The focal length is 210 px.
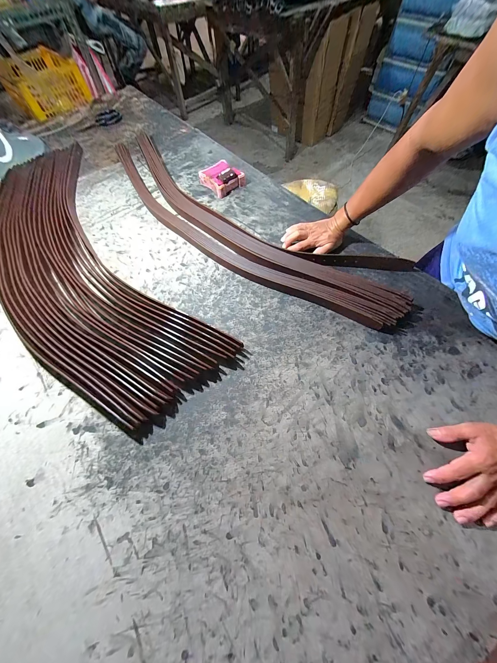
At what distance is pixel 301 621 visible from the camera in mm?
281

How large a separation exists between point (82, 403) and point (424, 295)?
29.37 inches

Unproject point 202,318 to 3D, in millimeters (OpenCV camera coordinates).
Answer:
(-106, -30, 496)

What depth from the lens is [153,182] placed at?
2.341 feet

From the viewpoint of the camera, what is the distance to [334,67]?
1610 millimetres

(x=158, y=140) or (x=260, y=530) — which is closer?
(x=260, y=530)

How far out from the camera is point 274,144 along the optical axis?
2158 mm

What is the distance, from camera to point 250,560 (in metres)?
0.31

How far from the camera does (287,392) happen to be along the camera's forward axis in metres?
0.41

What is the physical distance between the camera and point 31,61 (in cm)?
103.4

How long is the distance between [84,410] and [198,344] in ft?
0.82

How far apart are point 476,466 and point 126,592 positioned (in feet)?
1.73

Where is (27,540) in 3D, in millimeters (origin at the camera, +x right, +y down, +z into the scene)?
(-340, 321, 330)

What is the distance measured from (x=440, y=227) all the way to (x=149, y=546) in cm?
223.0

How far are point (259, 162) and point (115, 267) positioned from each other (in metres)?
1.94

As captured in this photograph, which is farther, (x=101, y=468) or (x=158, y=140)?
(x=158, y=140)

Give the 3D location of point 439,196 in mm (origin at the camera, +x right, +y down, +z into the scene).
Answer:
(1394, -984, 1564)

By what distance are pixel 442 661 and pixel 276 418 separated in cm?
32.9

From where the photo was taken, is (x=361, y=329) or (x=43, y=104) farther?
(x=43, y=104)

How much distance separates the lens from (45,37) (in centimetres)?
95.5

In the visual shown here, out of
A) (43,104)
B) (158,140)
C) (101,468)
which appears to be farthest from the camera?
(43,104)

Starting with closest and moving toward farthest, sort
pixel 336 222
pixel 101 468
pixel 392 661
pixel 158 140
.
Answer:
pixel 392 661 < pixel 101 468 < pixel 336 222 < pixel 158 140

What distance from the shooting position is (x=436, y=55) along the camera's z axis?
1173mm
